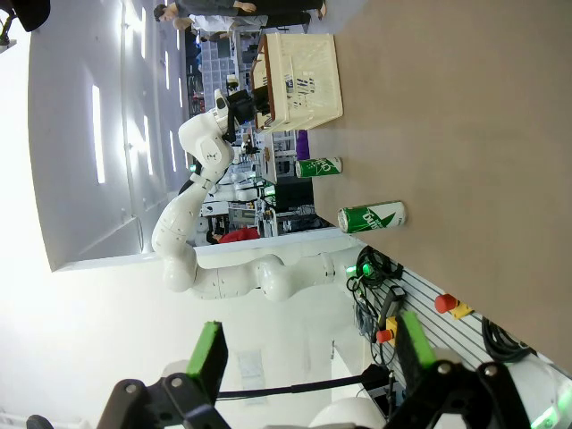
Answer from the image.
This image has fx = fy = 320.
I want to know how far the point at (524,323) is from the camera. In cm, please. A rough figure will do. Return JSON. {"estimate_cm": 34}
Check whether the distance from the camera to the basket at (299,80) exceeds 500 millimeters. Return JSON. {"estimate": true}
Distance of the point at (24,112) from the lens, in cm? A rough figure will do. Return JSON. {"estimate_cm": 166}
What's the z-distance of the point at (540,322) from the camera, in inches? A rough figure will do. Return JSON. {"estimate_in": 12}
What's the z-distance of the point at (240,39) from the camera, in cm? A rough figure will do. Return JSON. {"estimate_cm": 696}
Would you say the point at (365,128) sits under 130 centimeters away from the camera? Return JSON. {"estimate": true}
